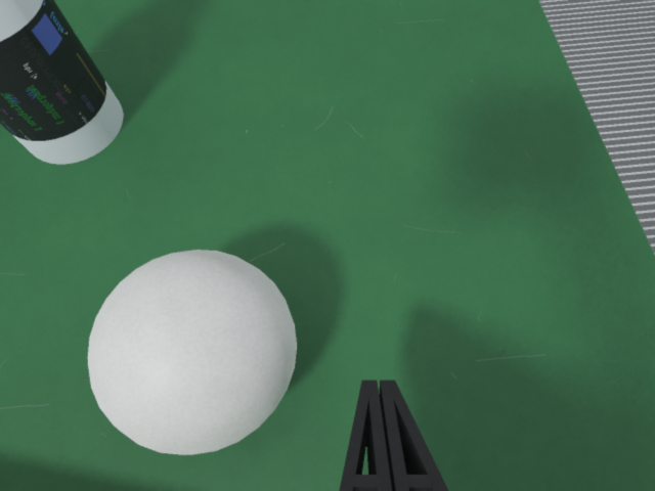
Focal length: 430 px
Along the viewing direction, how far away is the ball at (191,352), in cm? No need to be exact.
It's about 9 cm away.
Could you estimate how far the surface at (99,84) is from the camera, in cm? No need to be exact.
Somewhere near 17 cm.
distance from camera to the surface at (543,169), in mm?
174 mm, roughly.
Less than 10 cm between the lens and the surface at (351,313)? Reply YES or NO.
NO
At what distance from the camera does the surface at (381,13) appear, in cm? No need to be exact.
About 22 cm from the camera.
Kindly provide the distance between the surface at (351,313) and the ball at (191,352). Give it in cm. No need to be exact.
About 7 cm, straight-line.
